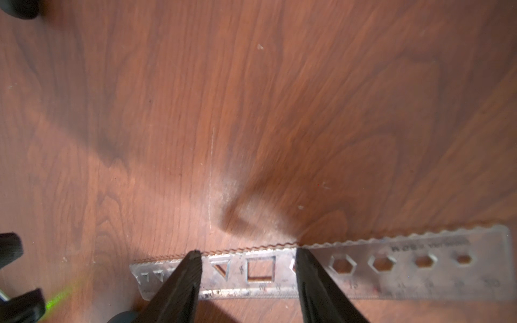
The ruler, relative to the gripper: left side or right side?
right
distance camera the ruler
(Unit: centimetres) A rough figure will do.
8 cm
